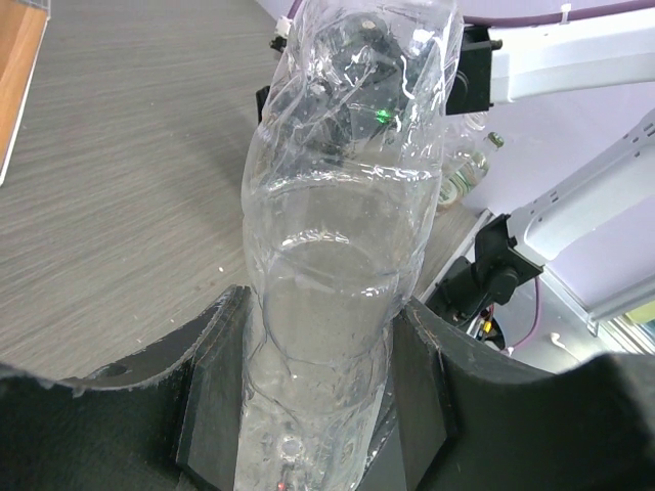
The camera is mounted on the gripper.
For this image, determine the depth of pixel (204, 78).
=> Estimated at 612 millimeters.
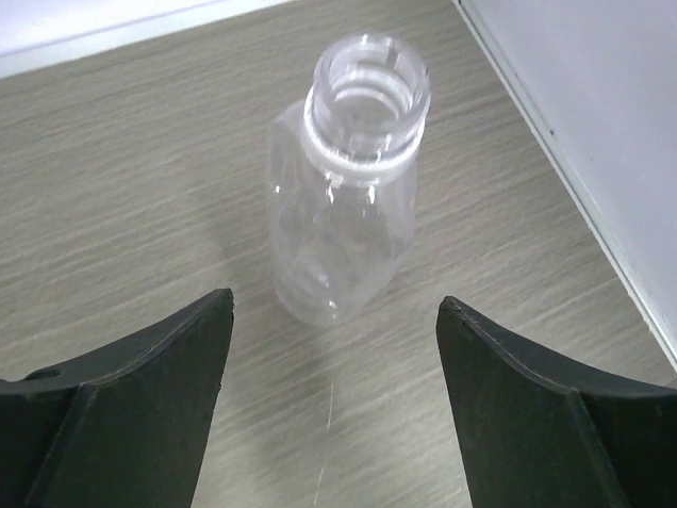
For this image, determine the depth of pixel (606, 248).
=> Estimated at 318 millimeters.
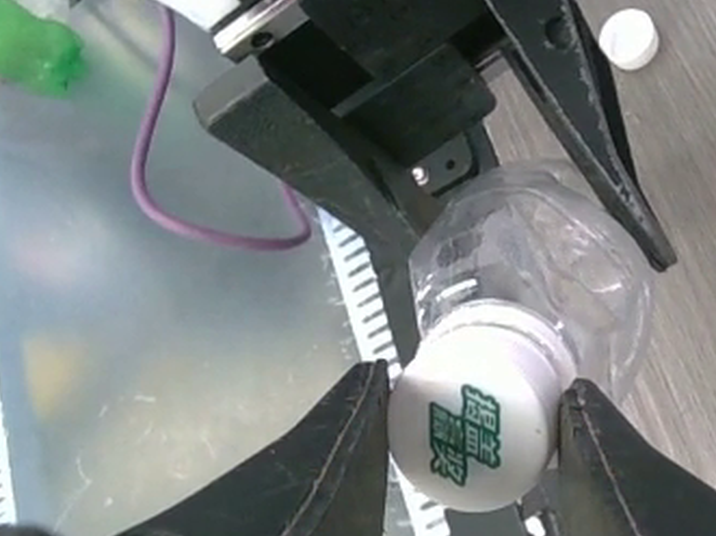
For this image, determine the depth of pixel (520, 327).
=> Estimated at 146 millimeters.
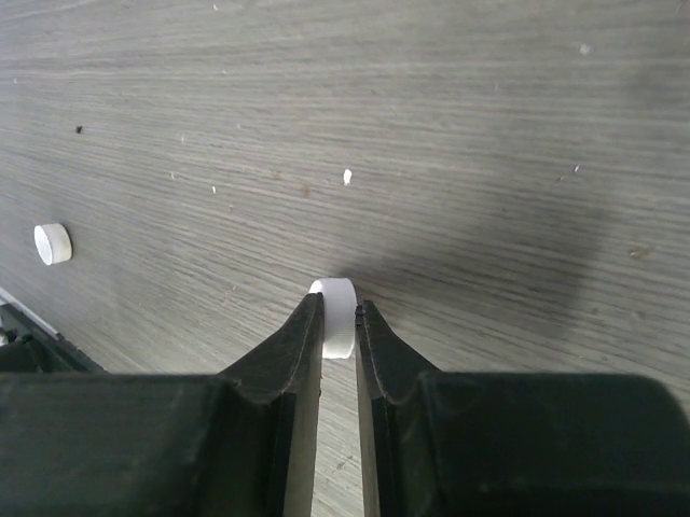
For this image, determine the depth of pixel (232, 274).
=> Estimated at 210 millimeters.
